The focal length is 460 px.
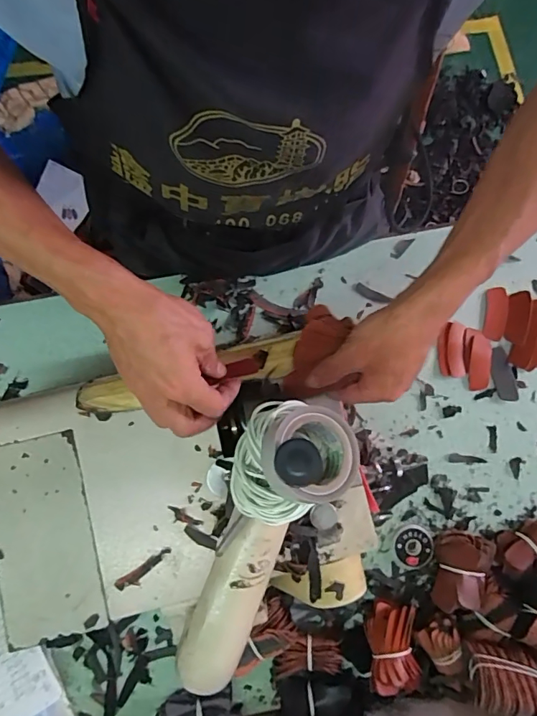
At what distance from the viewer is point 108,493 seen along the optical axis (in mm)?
424

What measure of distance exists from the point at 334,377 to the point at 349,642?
0.350 metres

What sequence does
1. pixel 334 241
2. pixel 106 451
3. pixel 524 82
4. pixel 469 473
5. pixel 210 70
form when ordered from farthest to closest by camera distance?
pixel 524 82, pixel 469 473, pixel 334 241, pixel 106 451, pixel 210 70

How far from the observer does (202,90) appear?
252mm

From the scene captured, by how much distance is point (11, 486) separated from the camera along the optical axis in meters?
0.420

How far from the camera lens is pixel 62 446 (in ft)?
1.404

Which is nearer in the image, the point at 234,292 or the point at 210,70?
the point at 210,70

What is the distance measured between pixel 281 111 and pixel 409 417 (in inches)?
16.49

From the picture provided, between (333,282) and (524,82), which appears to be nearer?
(333,282)

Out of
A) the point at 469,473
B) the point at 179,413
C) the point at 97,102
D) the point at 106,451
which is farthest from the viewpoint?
the point at 469,473

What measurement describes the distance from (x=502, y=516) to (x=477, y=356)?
0.652ft

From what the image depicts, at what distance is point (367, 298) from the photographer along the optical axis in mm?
597

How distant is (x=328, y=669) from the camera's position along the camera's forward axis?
1.675 ft

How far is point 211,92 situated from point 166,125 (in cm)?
4.5

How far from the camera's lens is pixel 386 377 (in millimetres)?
382

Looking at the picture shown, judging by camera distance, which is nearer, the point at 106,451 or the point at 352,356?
the point at 352,356

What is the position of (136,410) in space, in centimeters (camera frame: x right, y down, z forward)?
(-12.5, 4.9, 43.4)

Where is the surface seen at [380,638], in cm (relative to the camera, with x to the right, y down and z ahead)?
(12.3, 30.7, 50.3)

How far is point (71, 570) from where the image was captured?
16.25 inches

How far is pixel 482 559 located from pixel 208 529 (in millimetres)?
333

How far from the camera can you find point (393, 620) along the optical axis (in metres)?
0.503

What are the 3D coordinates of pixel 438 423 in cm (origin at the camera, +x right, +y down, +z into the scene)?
(21.4, 8.3, 58.1)

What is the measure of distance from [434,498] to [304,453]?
1.363 feet
